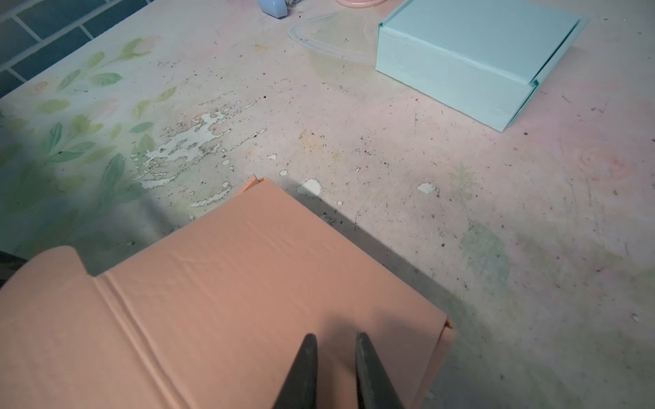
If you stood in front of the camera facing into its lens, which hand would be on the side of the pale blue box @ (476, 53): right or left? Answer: left
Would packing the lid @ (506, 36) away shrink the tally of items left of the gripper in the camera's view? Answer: no
